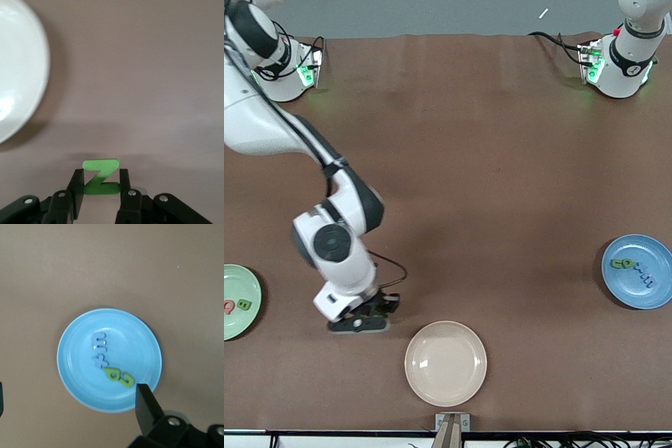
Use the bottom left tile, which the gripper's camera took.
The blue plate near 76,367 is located 299 millimeters from the end effector's fingertips.
